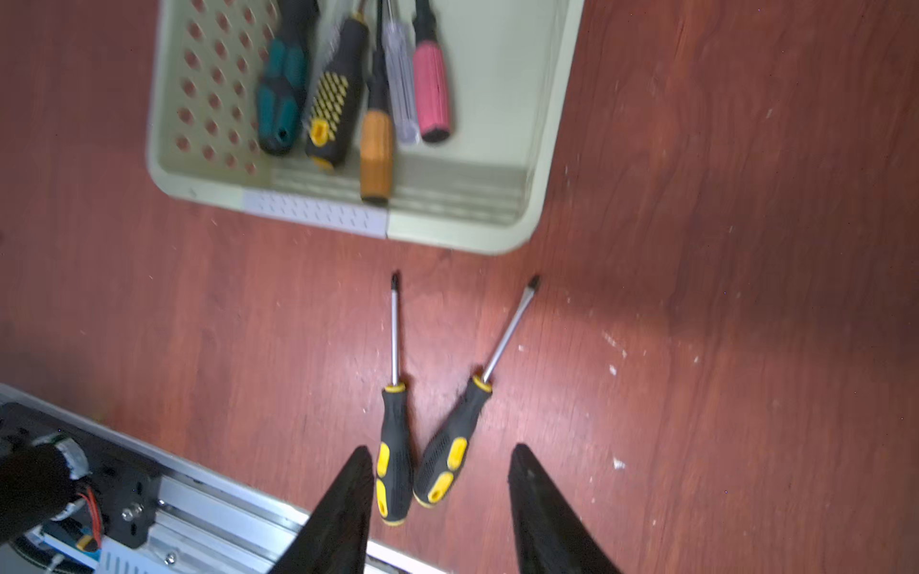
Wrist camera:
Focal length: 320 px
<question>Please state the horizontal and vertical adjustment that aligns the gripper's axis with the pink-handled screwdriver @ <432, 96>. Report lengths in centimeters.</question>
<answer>left 1.2 cm and up 9.6 cm</answer>
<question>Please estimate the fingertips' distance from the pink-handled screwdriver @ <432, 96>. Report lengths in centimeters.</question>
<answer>about 19.5 cm</answer>
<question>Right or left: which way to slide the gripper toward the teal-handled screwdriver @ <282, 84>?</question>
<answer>left</answer>
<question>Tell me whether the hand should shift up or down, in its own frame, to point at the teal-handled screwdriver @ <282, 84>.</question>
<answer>up</answer>
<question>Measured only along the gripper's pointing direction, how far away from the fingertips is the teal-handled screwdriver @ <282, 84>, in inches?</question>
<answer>about 7.5 in</answer>
